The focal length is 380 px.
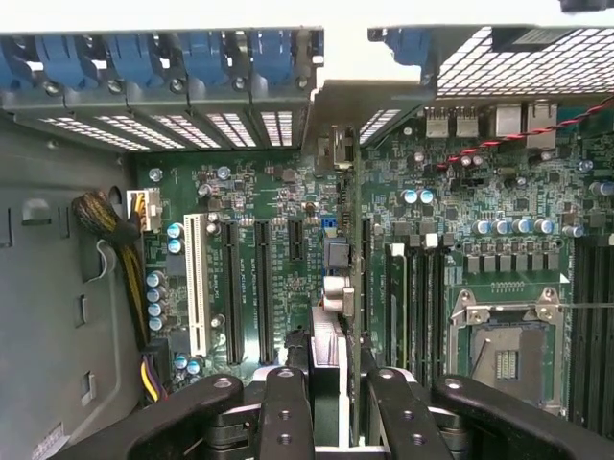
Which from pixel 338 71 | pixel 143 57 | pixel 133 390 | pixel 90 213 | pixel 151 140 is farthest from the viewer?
pixel 133 390

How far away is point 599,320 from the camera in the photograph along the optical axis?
0.246 m

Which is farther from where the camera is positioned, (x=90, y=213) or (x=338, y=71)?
(x=90, y=213)

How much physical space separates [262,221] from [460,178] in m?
0.122

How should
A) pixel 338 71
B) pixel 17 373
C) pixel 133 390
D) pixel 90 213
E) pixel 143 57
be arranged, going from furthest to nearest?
pixel 133 390
pixel 90 213
pixel 17 373
pixel 143 57
pixel 338 71

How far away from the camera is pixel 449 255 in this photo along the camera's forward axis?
0.241 meters

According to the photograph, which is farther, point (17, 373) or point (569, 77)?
point (569, 77)

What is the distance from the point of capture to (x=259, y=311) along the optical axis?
0.239 m

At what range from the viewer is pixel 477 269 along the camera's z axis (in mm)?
236

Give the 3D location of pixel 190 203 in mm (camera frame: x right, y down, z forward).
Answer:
(-72, -19, 235)

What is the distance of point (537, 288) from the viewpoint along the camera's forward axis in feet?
0.806

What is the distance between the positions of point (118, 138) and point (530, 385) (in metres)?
0.288

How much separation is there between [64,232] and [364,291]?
16.6 cm

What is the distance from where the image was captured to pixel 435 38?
0.115 metres

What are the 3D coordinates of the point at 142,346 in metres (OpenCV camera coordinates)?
(-0.103, 0.071, 0.237)

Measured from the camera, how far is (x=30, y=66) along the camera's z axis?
0.116 meters

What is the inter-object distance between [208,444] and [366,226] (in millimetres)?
159

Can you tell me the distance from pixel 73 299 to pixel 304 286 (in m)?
0.126

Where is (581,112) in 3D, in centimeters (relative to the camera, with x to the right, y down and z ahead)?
(16.4, -7.3, 22.3)

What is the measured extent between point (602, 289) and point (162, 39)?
28.8cm

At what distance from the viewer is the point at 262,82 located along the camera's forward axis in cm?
12.4

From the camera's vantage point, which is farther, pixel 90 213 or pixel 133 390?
pixel 133 390

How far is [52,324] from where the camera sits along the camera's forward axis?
0.158 m
